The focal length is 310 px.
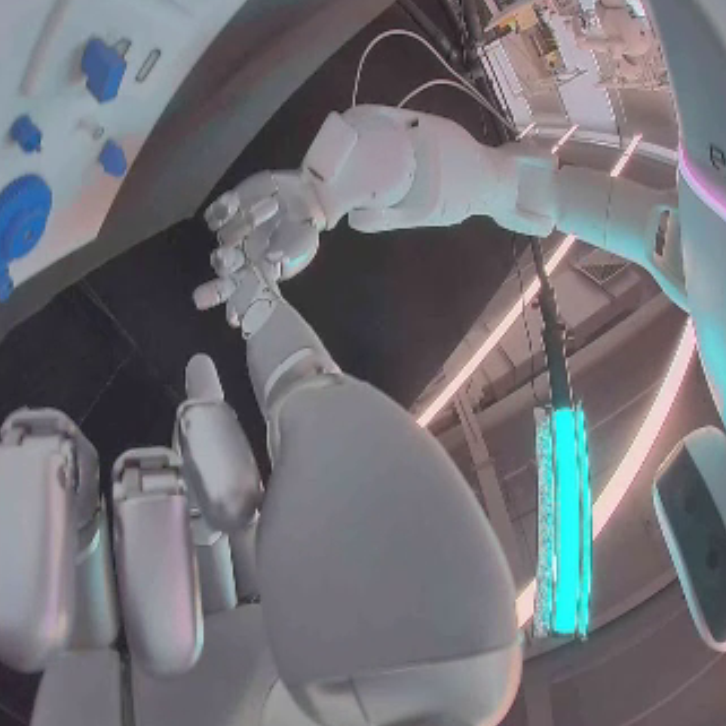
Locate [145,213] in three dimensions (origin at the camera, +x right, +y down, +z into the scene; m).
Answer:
(-0.313, -0.197, 0.368)

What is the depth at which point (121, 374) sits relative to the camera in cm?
70.2

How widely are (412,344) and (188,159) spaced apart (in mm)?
1064

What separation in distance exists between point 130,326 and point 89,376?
0.641 feet

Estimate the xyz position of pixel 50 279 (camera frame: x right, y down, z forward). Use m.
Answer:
(-0.327, -0.091, 0.212)

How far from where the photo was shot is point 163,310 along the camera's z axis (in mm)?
821

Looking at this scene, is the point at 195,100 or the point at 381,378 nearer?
the point at 195,100

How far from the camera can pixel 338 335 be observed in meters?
1.143

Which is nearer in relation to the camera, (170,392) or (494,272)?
(170,392)

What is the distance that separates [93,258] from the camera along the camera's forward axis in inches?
11.61

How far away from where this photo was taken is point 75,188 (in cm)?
16.7

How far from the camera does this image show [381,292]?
1.177 m

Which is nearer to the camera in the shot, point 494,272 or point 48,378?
point 48,378

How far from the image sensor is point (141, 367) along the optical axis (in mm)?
778

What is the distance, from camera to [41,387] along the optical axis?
45.7 centimetres

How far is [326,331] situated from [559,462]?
0.806m

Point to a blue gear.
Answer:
(14,220)

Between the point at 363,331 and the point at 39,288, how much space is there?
3.423ft
